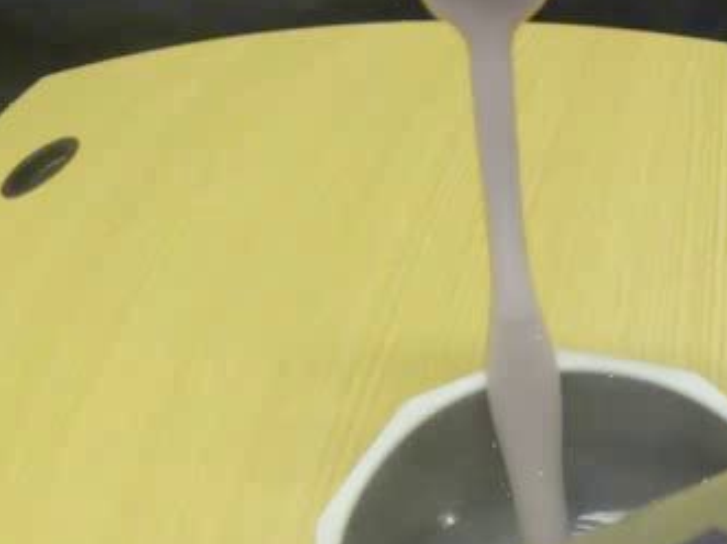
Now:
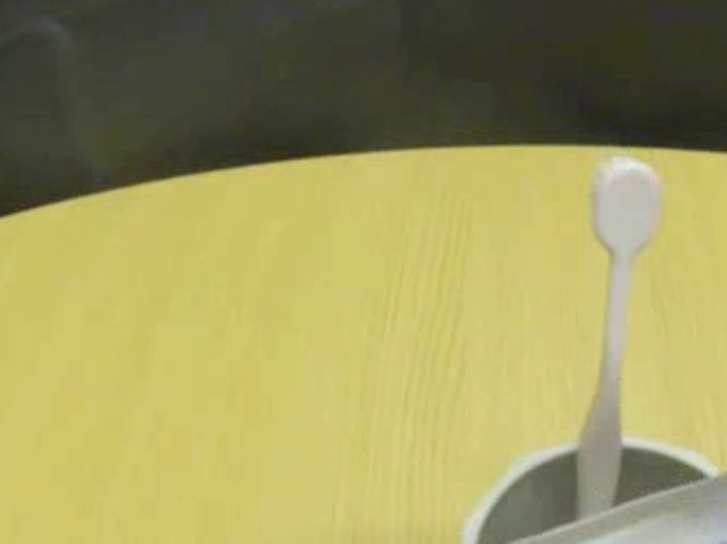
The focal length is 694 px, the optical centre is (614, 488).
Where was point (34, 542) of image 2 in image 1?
[134, 461]
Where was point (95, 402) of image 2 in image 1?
[251, 279]
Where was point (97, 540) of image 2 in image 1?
[229, 474]
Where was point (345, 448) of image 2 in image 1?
hidden
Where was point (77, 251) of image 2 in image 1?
[250, 93]
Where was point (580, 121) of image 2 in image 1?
out of view
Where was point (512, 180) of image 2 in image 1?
out of view
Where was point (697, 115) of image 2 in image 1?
out of view
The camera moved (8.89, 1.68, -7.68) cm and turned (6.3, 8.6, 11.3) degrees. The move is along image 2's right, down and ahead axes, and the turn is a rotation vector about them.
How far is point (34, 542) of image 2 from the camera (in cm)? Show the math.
Match in image 1: (134, 461)
Lens distortion: too large to triangulate
Depth by eye: about 25.7 cm
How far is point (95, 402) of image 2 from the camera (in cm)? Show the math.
Match in image 1: (251, 279)
Lens distortion: too large to triangulate
Depth by eye: about 30.2 cm
